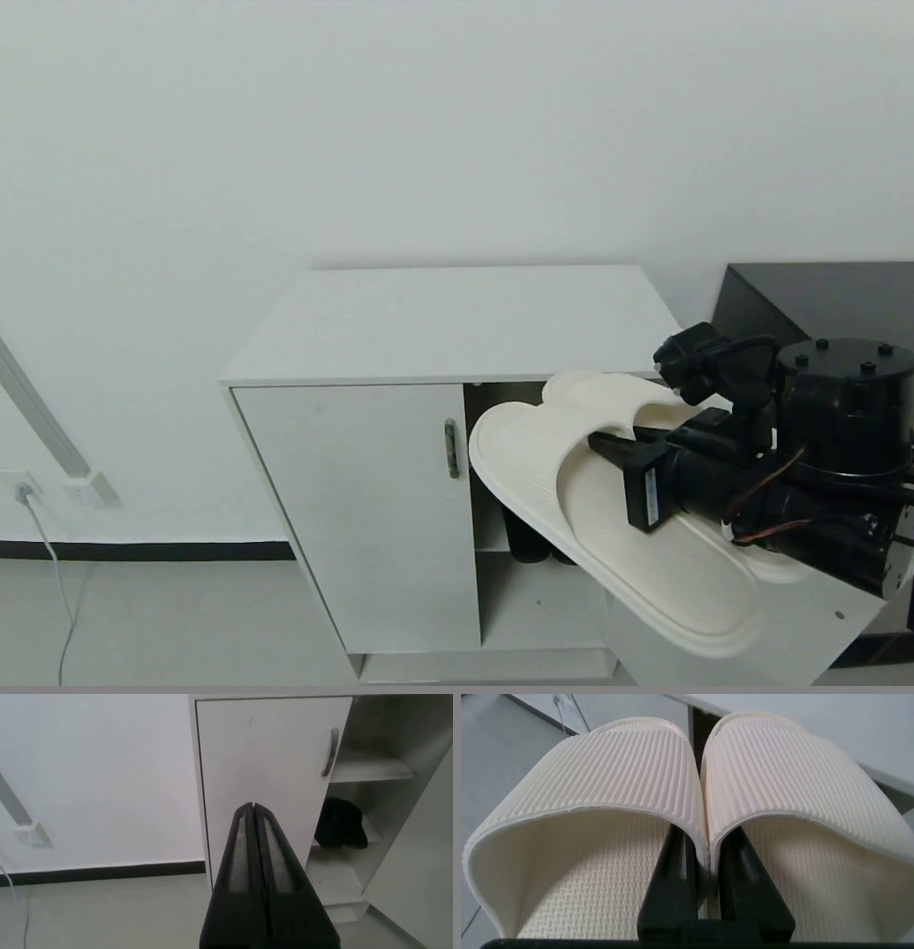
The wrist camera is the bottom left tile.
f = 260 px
[request] Between pixel (113,927) and pixel (64,733), which is further from where the shot was taken?
[reply] Pixel (113,927).
[request] What's the depth to the cabinet seen at (272,764)?
[reply] 21.2 inches.
[request] Estimate how far from the lens pixel (350,787) is.
[reply] 39.0 inches.
